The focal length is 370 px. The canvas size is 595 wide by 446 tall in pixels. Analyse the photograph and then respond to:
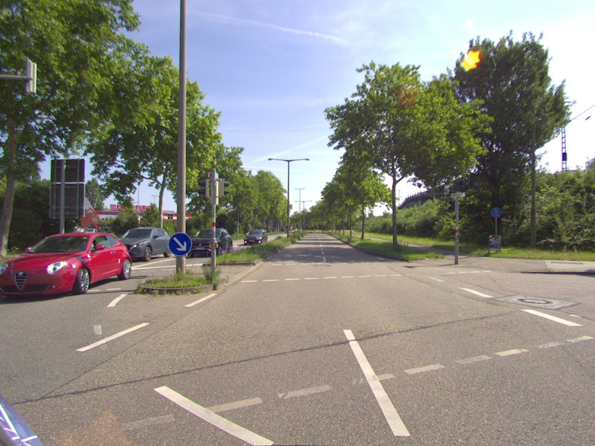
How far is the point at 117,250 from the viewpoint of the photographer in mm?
10485

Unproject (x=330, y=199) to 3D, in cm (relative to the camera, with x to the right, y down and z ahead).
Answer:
(536, -373, 6062)

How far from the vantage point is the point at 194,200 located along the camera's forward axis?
1741 inches

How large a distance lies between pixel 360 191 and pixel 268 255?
84.7 feet

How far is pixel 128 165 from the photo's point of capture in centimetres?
2974

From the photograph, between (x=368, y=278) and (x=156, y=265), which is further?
(x=156, y=265)

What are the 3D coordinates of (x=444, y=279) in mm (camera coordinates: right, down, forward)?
(5000, 1881, 12684)

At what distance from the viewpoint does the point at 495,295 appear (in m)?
9.34

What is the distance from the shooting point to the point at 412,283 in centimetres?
1162

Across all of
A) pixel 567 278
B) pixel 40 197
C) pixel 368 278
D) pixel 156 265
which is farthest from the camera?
pixel 40 197

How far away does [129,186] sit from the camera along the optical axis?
30.4 m

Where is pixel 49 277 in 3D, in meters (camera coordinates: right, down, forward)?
(-5.45, 1.15, 8.09)

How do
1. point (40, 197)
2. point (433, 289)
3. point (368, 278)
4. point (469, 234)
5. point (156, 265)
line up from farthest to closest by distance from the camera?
point (469, 234) → point (40, 197) → point (156, 265) → point (368, 278) → point (433, 289)

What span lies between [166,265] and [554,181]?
33.2 metres

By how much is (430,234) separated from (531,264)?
117ft

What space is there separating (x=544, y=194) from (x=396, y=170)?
52.1 feet

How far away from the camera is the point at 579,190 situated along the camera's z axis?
27.3 m

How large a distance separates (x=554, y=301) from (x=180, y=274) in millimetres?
10602

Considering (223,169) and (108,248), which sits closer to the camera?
(108,248)

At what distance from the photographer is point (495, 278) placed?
1317cm

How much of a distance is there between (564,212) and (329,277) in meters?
21.9

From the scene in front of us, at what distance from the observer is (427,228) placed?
177ft

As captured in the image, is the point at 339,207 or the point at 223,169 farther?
the point at 339,207
